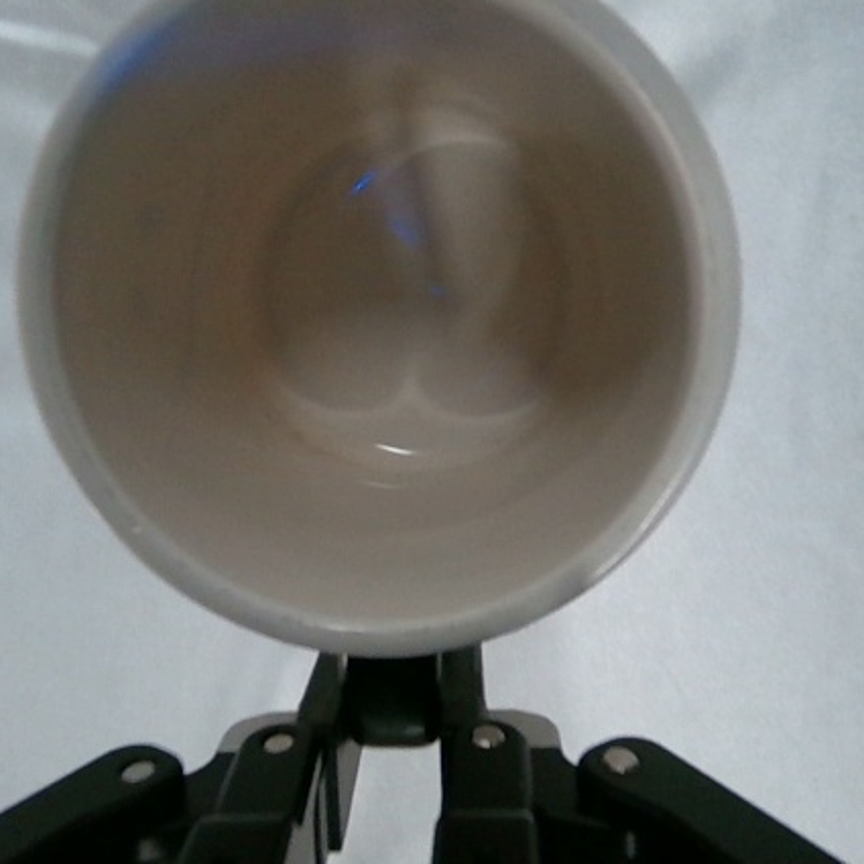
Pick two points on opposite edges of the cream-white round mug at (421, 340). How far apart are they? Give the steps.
True size ≈ 10.3 cm
Edge pixels: (158, 3), (603, 574)
Size in the image = √((603 - 158)² + (574 - 3)²) = 724 px
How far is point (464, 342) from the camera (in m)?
0.19
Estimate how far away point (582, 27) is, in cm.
19.8
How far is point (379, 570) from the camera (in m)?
0.13
